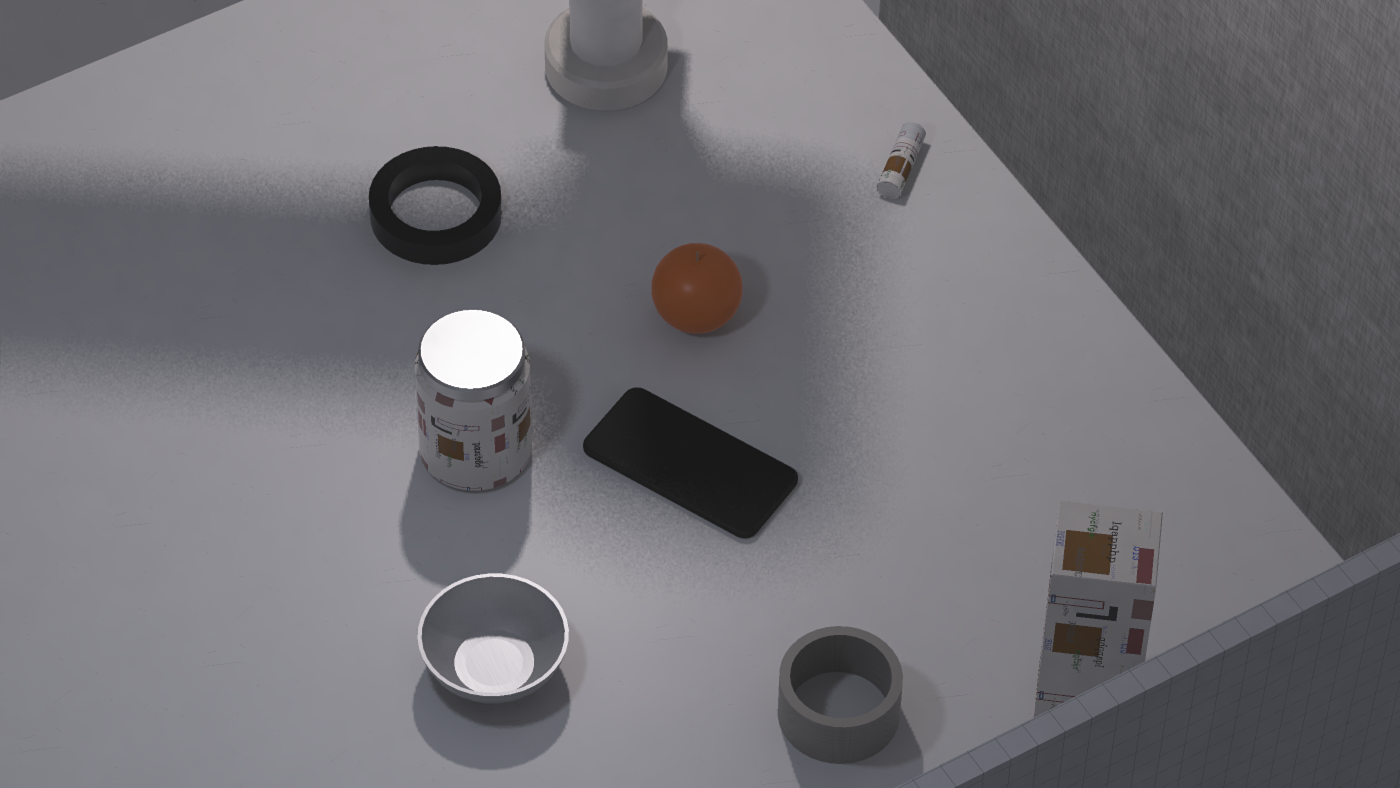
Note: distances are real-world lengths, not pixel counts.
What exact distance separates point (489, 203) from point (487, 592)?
0.40 m

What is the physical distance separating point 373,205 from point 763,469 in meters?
0.41

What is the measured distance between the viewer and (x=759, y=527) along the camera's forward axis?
3531 mm

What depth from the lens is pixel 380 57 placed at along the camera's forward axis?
151.34 inches

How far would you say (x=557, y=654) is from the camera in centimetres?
342.9

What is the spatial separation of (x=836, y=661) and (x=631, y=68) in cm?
61.0

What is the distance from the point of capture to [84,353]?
11.935 feet

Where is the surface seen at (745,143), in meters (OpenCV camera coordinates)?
(0.038, -0.208, 3.788)

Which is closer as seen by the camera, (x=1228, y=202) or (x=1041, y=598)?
(x=1041, y=598)

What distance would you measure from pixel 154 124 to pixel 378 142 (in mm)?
188

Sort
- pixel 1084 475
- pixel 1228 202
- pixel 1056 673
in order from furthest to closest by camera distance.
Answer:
pixel 1228 202 → pixel 1084 475 → pixel 1056 673

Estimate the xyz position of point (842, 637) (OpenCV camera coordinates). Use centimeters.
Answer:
(10.7, 18.3, 341.7)

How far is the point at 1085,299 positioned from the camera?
3687 millimetres

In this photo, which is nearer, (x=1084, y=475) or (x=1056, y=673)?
(x=1056, y=673)

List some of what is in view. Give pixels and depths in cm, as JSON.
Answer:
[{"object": "phone", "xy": [690, 462], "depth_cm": 356.6}]

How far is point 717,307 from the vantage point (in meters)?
3.62

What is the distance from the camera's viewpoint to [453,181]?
12.323 ft

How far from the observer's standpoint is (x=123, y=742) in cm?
340.3
